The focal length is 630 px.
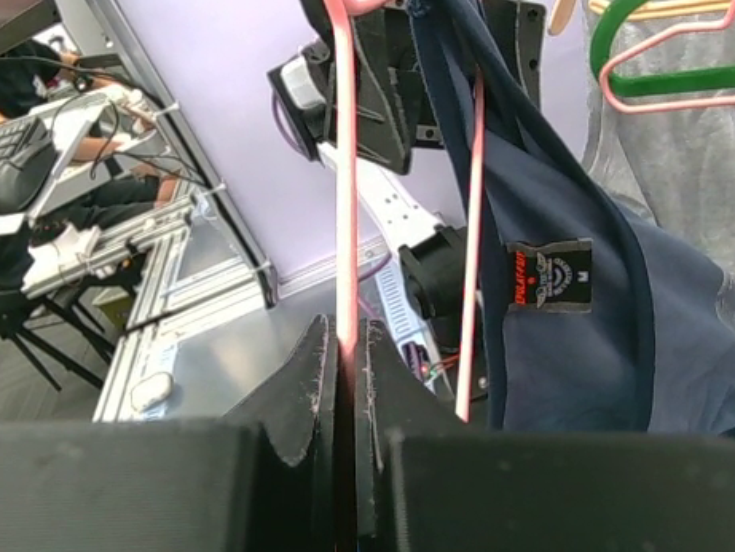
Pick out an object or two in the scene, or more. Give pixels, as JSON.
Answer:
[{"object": "pink hanger", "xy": [345, 189]}]

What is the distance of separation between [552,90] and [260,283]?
1.744ft

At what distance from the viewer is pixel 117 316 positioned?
8.278 feet

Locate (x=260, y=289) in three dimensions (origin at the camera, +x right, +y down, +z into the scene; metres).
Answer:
(-0.176, 0.022, 1.033)

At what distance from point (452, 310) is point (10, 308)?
4.555 feet

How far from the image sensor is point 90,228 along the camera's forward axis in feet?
4.972

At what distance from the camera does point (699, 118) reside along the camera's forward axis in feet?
1.604

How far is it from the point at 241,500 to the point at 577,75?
0.961 m

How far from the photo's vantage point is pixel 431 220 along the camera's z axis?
2.235ft

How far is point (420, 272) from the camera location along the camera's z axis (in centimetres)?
65.1

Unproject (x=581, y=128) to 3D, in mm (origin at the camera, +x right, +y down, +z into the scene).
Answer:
(324, -224, 939)

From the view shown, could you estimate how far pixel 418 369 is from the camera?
0.740 m

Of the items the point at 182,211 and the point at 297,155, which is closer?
the point at 297,155

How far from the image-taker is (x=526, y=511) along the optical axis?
0.032 meters

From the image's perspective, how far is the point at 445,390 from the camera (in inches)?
27.69

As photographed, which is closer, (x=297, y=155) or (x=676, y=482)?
(x=676, y=482)

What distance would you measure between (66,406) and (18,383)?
488mm

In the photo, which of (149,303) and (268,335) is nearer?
(268,335)
